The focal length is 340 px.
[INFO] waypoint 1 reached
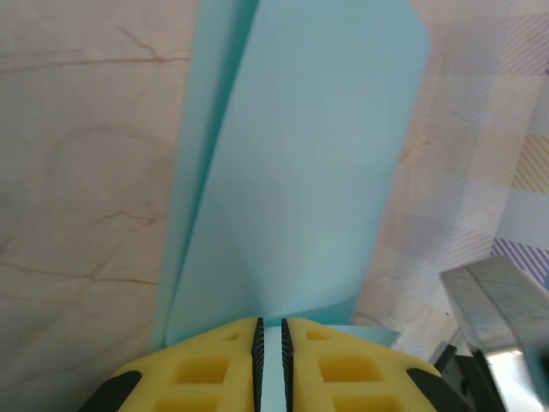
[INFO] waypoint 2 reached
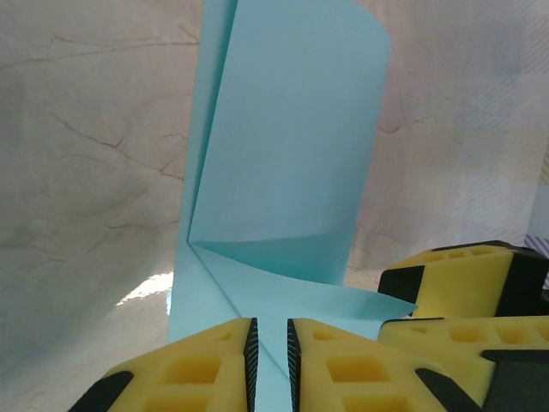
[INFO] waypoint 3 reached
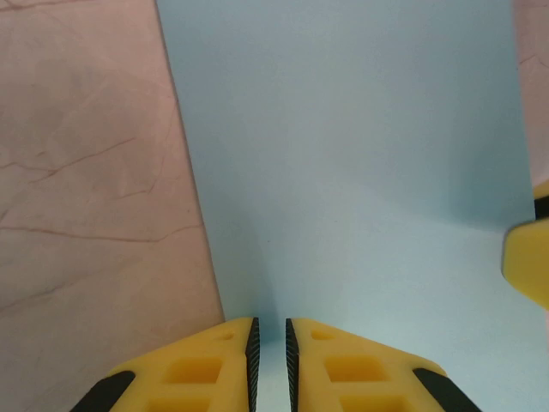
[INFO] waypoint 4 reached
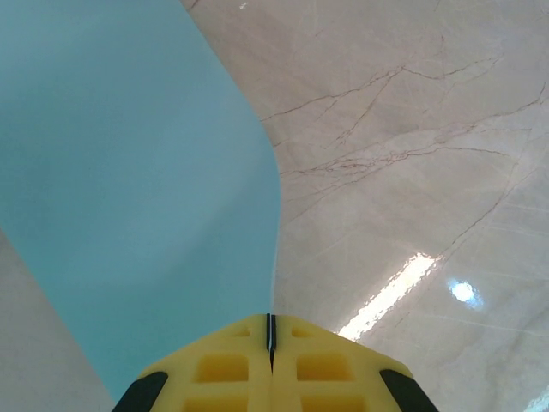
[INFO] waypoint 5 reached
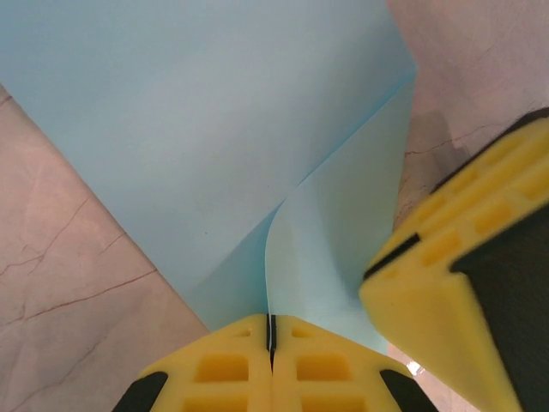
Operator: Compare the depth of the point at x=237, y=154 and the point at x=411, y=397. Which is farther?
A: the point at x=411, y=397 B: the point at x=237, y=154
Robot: B
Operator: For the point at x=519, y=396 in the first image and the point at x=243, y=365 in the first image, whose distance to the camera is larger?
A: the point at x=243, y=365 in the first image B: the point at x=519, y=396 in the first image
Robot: B
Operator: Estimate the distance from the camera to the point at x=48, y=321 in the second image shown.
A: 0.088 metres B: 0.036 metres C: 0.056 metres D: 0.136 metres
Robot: A
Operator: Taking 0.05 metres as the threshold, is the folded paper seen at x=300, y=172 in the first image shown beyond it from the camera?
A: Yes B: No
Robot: A
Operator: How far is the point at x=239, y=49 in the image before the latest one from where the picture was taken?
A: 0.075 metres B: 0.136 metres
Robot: B
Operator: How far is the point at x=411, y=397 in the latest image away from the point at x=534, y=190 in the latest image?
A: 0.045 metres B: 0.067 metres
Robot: A
